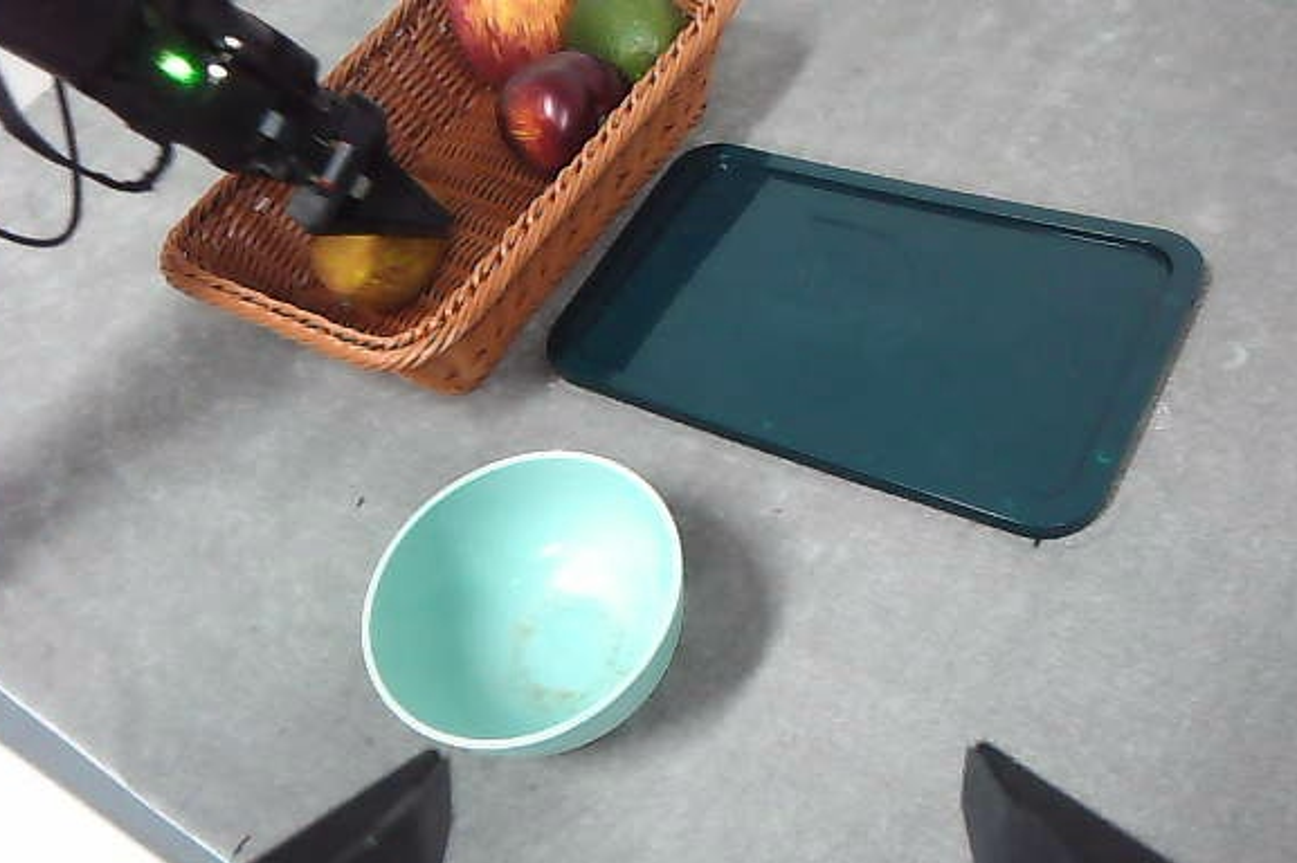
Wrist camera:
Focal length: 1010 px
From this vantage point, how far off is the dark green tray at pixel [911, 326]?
45cm.

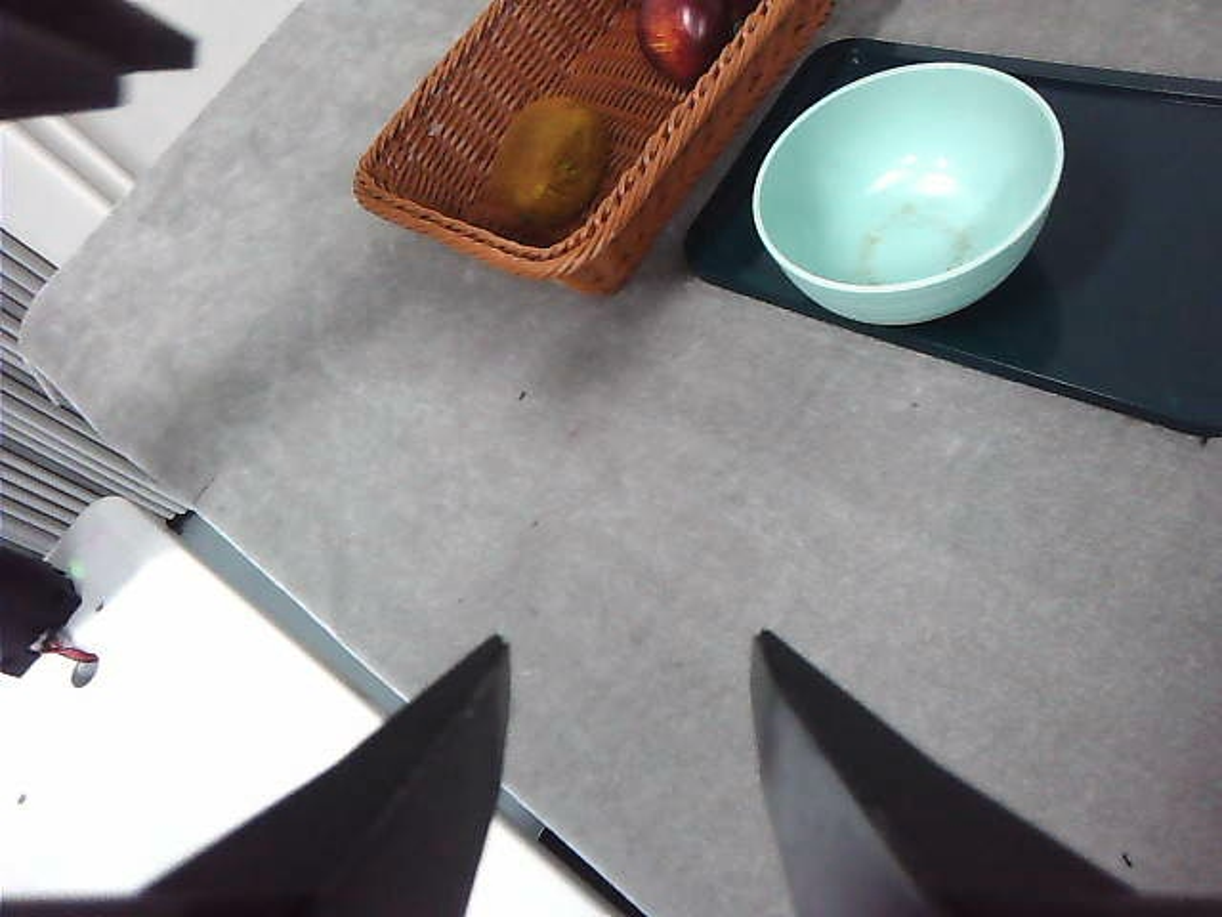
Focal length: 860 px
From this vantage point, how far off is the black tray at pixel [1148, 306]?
34cm.

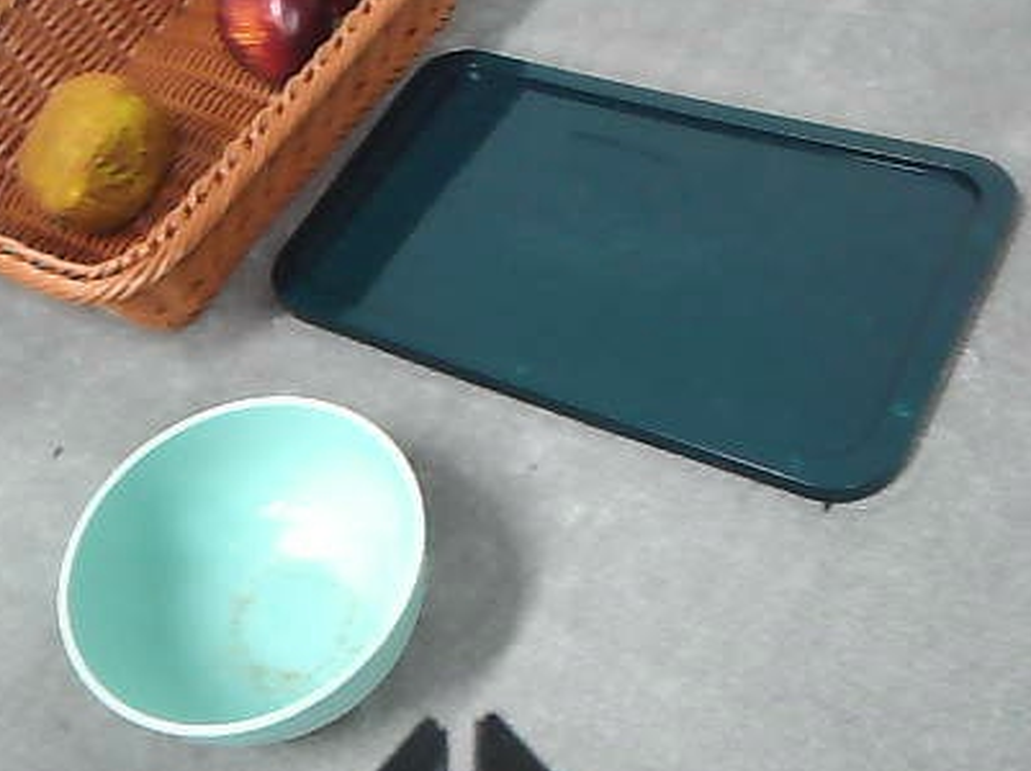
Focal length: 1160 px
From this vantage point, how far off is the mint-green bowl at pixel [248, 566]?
42cm.

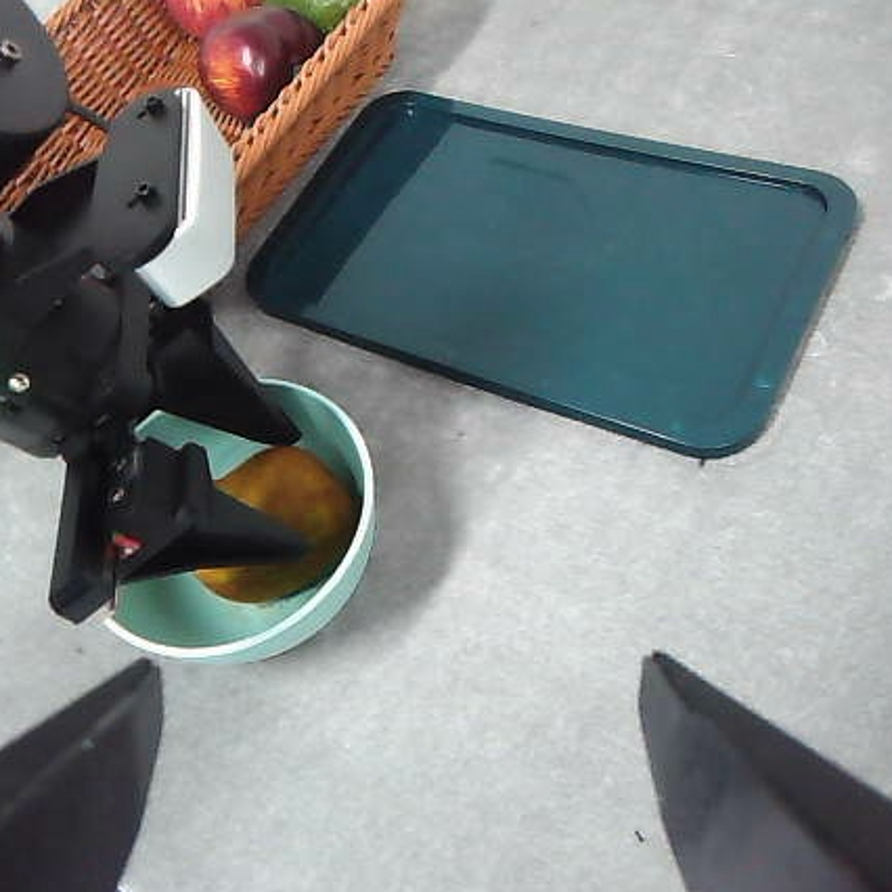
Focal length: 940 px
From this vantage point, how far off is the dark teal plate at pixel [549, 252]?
46cm.

